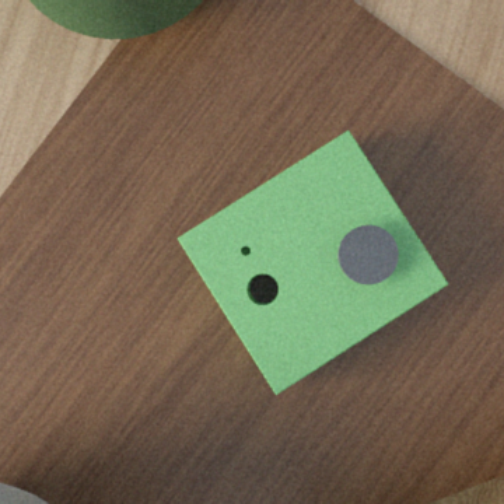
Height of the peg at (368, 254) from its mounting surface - 0.6 cm
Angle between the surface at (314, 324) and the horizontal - 0 deg
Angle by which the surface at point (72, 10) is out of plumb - 0 deg
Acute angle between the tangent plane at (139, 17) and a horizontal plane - 90 deg
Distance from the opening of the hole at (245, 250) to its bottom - 0.6 cm
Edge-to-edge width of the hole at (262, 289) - 1.3 cm
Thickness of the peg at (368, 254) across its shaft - 2.4 cm
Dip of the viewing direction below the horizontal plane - 86 deg
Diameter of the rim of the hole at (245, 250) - 0.4 cm
